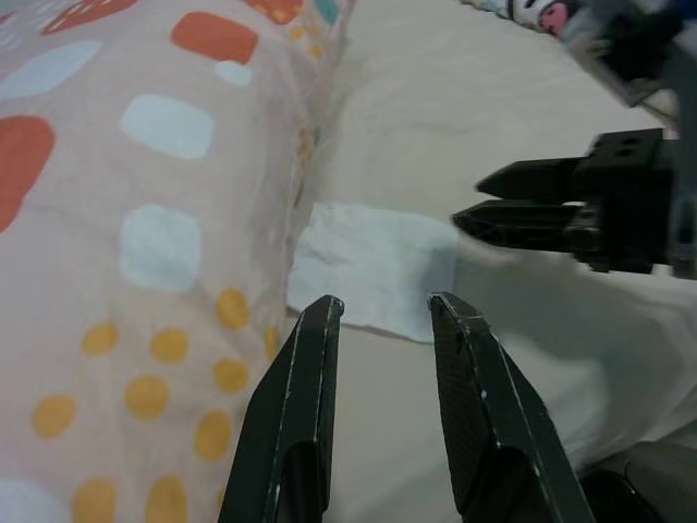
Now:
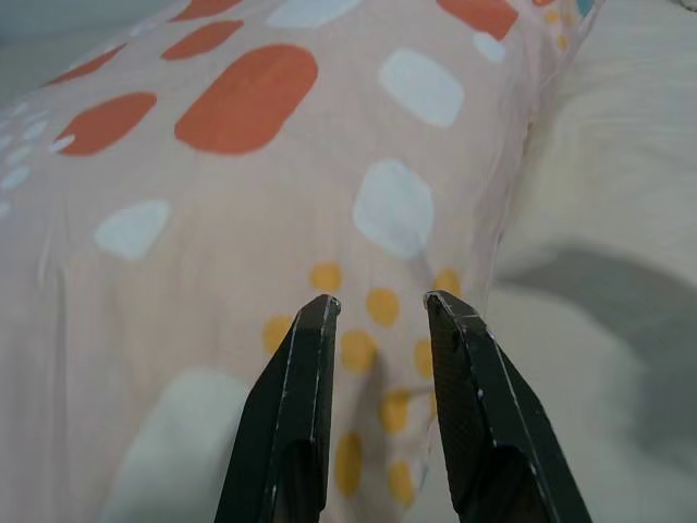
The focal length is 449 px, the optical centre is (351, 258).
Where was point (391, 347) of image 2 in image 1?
[185, 380]
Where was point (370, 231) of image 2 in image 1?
[141, 278]
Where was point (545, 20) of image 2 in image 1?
[289, 36]
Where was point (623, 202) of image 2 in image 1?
[410, 173]
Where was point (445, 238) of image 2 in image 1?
[222, 260]
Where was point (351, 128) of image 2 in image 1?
[101, 184]
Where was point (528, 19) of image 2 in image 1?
[271, 38]
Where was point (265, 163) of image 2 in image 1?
[9, 246]
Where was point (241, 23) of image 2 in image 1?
out of view
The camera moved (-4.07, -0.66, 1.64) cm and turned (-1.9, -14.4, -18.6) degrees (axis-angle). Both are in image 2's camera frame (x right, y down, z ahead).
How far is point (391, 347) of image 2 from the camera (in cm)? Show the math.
Same point in image 1: (185, 380)
Lens distortion: small
Without the rotation = (185, 380) rotated by (1.9, 14.4, 18.6) degrees = (278, 319)
Parallax in x = 278 - 391 = -113 px
Pixels from centre = 278 - 351 = -73 px
Depth = (focal length · move right - pixels from centre · move ahead) / parallax = (449 · (-4.07) - (-73) · 1.64) / (-113) = (-1827.43 - (-119.72)) / (-113) = -1707.71 / (-113) = 15.1 cm
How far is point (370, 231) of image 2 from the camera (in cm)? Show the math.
Same point in image 1: (141, 278)
Lens distortion: small
Without the rotation = (141, 278) rotated by (1.9, 14.4, 18.6) degrees = (271, 217)
Parallax in x = 271 - 370 = -99 px
Pixels from centre = 271 - 351 = -80 px
Depth = (focal length · move right - pixels from centre · move ahead) / parallax = (449 · (-4.07) - (-80) · 1.64) / (-99) = (-1827.43 - (-131.2)) / (-99) = -1696.23 / (-99) = 17.1 cm
